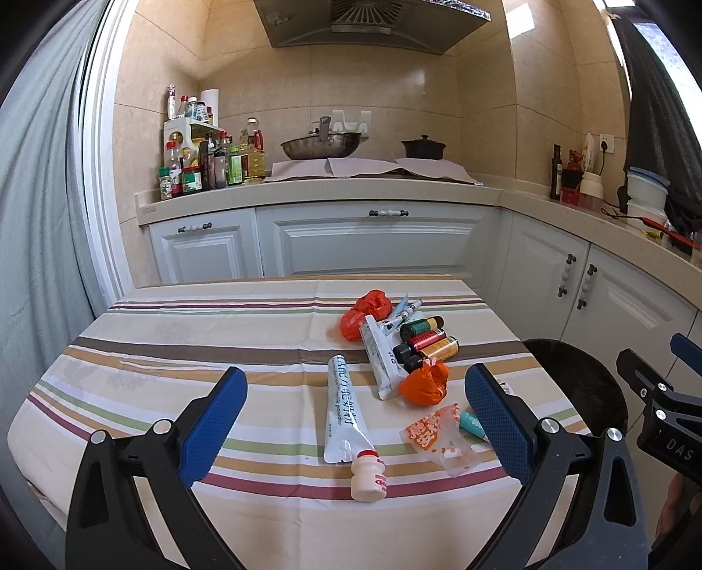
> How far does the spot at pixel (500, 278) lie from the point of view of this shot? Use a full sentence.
Relative to the camera, the spot at pixel (500, 278) sits at a depth of 86.3cm.
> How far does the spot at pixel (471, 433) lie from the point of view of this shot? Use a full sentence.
Relative to the camera, the spot at pixel (471, 433) sits at a depth of 20.5cm.
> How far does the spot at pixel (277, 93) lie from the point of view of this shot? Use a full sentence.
Relative to the camera, the spot at pixel (277, 93) sits at a depth of 97.4cm.
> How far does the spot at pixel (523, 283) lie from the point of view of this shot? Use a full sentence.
Relative to the camera, the spot at pixel (523, 283) sits at a depth of 73.7cm.
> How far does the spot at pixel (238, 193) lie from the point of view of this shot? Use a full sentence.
Relative to the camera, the spot at pixel (238, 193) sits at a depth of 67.4cm.
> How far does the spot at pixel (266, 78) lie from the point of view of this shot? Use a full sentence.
Relative to the camera, the spot at pixel (266, 78) sits at a depth of 92.4cm.
